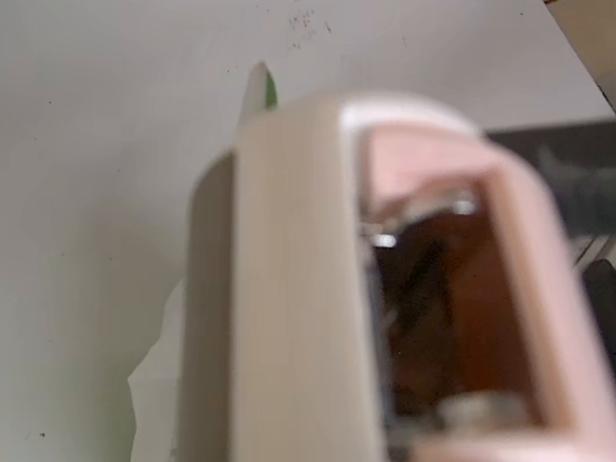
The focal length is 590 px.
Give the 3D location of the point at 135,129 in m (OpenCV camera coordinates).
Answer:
(-0.115, -0.063, 0.374)

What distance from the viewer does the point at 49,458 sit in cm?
31.1

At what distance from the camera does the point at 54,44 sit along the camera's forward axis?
359 mm

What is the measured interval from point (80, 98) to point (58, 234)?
0.085 m

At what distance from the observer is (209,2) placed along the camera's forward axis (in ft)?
1.386

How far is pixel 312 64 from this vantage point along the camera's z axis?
45.6cm

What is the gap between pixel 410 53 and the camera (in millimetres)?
510

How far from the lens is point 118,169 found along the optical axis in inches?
14.29

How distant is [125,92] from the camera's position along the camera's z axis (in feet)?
1.234

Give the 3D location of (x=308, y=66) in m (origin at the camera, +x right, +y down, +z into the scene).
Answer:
(-0.002, -0.120, 0.453)

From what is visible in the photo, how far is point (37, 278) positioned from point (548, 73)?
0.501 metres

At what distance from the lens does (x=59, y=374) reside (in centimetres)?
32.2

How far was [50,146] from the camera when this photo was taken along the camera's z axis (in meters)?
0.346

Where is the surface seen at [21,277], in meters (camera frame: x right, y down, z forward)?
(-0.166, 0.025, 0.322)

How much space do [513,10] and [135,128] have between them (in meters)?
0.404
